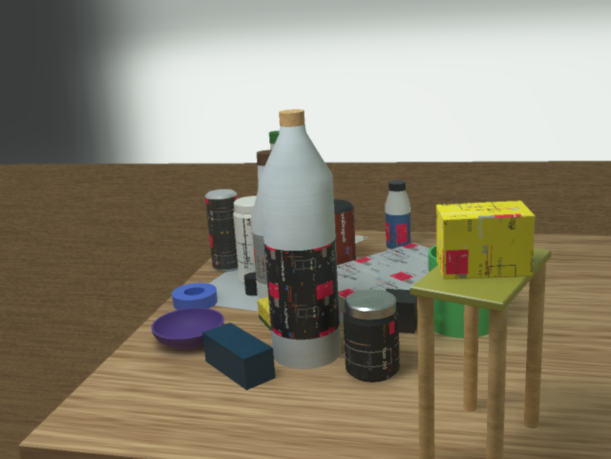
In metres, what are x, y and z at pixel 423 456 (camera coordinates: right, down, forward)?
(0.112, 0.216, 0.678)

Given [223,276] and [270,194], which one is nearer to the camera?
[270,194]

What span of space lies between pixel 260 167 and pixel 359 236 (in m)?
0.396

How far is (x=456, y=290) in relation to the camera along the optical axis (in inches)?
24.00

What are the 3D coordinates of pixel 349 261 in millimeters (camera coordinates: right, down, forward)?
(73, 53, 1175)

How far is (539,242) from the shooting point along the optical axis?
49.86 inches

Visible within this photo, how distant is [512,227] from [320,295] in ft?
0.985

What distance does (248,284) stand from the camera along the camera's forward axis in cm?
110.5

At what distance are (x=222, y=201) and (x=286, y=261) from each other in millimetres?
365

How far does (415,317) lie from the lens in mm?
960

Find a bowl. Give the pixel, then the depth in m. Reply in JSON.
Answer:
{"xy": [185, 327], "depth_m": 0.998}

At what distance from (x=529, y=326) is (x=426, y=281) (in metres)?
0.143

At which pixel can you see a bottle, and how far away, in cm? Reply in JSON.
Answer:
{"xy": [397, 215], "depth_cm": 121.0}

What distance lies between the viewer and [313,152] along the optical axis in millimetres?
827

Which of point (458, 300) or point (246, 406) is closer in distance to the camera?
point (458, 300)

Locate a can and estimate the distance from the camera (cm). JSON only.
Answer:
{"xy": [221, 229], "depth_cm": 118.9}

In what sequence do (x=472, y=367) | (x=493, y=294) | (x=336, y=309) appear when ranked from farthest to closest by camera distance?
(x=336, y=309)
(x=472, y=367)
(x=493, y=294)

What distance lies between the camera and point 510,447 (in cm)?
70.6

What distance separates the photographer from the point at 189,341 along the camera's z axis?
919 mm

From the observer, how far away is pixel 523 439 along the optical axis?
71.6 cm
